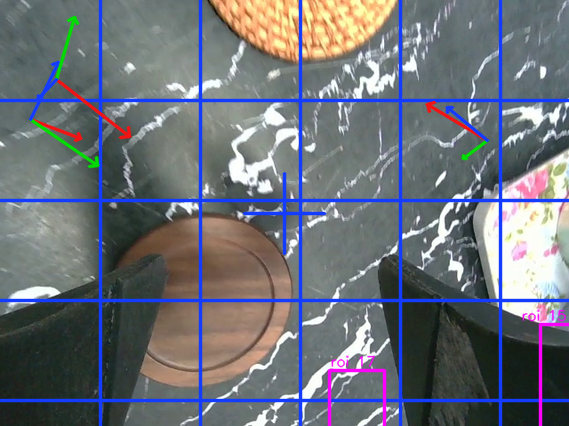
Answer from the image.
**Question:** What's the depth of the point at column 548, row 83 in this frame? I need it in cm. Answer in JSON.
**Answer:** {"estimate_cm": 23.8}

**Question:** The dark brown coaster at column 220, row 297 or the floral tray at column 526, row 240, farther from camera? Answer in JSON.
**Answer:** {"estimate": "floral tray"}

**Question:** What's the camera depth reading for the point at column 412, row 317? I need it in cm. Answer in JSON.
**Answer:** {"estimate_cm": 11.0}

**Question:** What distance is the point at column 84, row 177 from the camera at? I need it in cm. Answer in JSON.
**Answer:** {"estimate_cm": 16.5}

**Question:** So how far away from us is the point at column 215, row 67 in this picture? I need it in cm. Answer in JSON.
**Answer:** {"estimate_cm": 17.3}

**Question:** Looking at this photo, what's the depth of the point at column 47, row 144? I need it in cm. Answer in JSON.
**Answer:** {"estimate_cm": 15.8}

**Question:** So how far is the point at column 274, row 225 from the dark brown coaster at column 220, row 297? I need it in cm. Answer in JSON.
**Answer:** {"estimate_cm": 4.5}

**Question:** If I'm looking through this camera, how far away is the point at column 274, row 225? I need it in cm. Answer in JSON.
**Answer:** {"estimate_cm": 19.8}

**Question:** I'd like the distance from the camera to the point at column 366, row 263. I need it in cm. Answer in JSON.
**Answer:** {"estimate_cm": 22.1}

